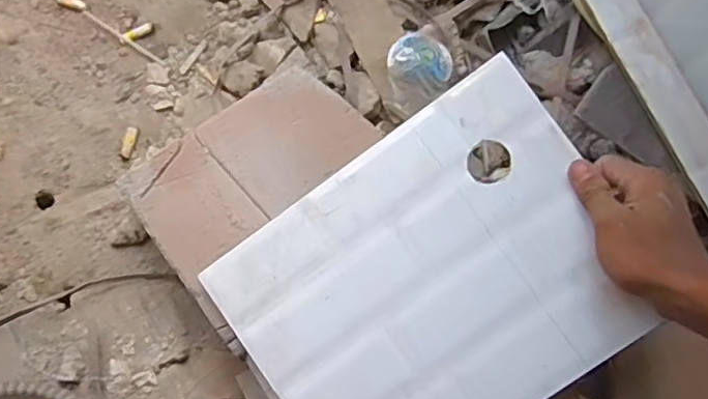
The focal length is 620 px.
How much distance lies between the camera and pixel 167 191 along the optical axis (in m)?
0.562

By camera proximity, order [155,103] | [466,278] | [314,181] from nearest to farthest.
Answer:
[466,278]
[314,181]
[155,103]

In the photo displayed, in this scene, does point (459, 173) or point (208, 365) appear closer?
point (459, 173)

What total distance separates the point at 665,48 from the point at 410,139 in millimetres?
312

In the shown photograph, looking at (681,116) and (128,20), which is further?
(128,20)

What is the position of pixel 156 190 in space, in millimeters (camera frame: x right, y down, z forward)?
(-179, -7, 561)

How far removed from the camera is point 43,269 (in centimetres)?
60.1

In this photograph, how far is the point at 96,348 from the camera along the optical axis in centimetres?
58.1

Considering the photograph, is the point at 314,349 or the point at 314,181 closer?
the point at 314,349

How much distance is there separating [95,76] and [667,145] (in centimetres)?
60.5

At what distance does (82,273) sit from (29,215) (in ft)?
0.269

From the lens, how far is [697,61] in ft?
2.106

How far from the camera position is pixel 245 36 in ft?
2.328

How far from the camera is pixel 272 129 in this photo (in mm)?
582

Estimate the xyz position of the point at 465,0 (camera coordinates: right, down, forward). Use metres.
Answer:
(0.126, -0.222, 0.716)

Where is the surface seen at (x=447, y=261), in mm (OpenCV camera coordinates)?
(77, 52, 506)

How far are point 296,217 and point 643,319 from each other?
293 millimetres

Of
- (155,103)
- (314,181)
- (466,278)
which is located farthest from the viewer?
(155,103)

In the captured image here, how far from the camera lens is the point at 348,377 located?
1.665 feet

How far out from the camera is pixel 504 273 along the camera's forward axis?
49.8 centimetres

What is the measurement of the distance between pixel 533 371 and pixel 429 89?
1.078ft

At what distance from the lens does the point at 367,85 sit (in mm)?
701

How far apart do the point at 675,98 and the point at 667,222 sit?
258 millimetres
